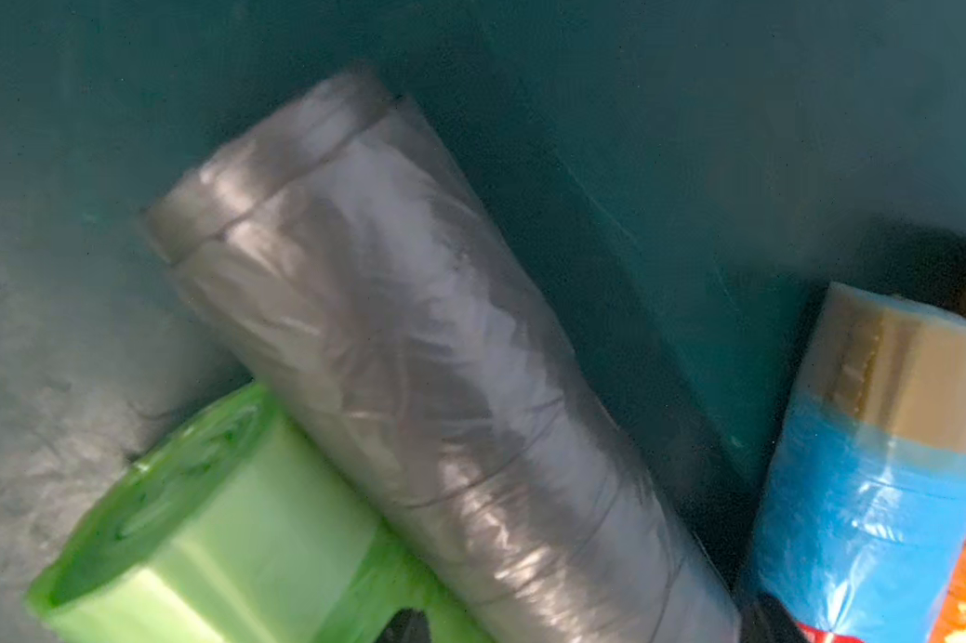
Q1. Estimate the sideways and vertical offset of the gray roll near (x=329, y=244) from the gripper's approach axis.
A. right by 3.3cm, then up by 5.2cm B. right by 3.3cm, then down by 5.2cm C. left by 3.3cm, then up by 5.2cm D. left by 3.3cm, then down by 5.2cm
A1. C. left by 3.3cm, then up by 5.2cm

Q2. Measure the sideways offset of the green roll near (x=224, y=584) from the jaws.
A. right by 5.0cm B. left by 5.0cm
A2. B. left by 5.0cm

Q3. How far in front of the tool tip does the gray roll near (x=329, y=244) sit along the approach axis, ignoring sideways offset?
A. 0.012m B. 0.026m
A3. A. 0.012m

